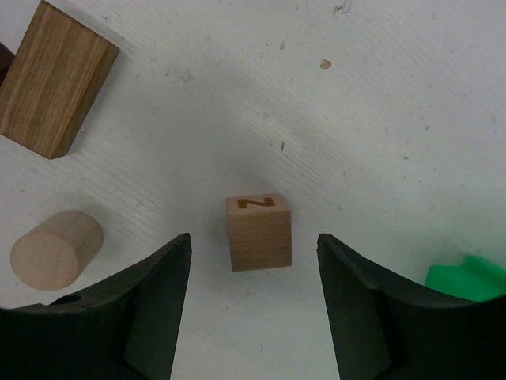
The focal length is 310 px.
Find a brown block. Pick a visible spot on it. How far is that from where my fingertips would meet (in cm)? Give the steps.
Where the fingertips would meet: pixel (256, 232), depth ~ 14.9 cm
Brown block: pixel (62, 63), depth ~ 13.1 cm
Ahead = object depth - fingertip depth = 13.1 - 14.9 = -1.8 cm
Right of the fingertips ~ -8.2 cm
Down from the fingertips ~ -7.4 cm
Straight-line distance = sqrt(ahead**2 + right**2 + down**2) = sqrt((-1.8)**2 + (-8.2)**2 + (-7.4)**2) = 11.2 cm
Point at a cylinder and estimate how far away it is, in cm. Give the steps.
Position in the image: (50, 256)
Edge pixels: (39, 224), (76, 277)
Size in the image = sqrt((76 - 39)**2 + (277 - 224)**2) = 65 px
Real size ~ 3.0 cm
Depth = focal length * real size / size in the image = 310 * 3.0 / 65 = 14.3 cm
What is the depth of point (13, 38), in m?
0.137
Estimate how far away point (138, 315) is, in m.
0.083
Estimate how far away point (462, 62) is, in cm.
16.6
